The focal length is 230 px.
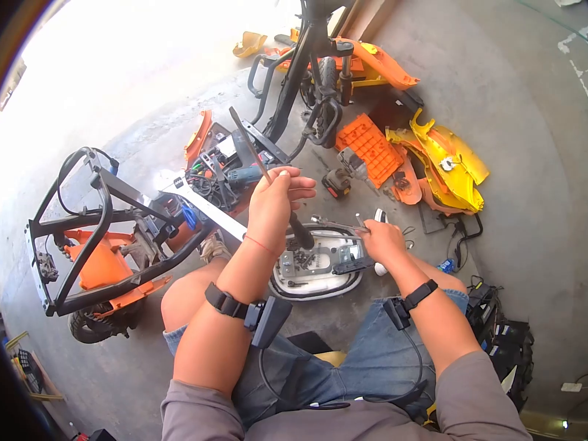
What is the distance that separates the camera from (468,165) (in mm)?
847

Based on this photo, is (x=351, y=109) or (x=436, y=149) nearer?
(x=436, y=149)

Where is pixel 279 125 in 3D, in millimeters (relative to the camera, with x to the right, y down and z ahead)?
(-52, -301, 677)

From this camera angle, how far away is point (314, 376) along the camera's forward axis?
382mm

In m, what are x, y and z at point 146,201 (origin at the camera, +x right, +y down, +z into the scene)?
(-0.433, -0.054, 0.559)

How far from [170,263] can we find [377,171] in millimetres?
945

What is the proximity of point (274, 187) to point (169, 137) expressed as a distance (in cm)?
82.0

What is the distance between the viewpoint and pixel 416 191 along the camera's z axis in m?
0.983

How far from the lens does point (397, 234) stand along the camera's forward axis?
0.433 metres

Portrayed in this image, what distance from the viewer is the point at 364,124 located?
41.09 inches

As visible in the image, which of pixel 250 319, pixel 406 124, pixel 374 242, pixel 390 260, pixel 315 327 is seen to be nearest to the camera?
pixel 250 319

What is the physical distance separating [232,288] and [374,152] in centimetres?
99.1

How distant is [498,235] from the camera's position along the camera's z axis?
860mm

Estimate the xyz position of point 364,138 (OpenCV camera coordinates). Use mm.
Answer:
(343, -409, 1035)

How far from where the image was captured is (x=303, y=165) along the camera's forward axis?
93.4 centimetres

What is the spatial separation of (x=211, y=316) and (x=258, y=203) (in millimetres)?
158

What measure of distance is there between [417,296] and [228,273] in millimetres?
309

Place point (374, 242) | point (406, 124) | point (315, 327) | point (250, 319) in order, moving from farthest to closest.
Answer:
1. point (406, 124)
2. point (315, 327)
3. point (374, 242)
4. point (250, 319)

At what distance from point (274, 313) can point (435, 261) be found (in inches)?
43.27

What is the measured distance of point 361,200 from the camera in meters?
0.980

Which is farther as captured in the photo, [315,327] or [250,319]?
[315,327]

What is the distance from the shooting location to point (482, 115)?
0.669 m
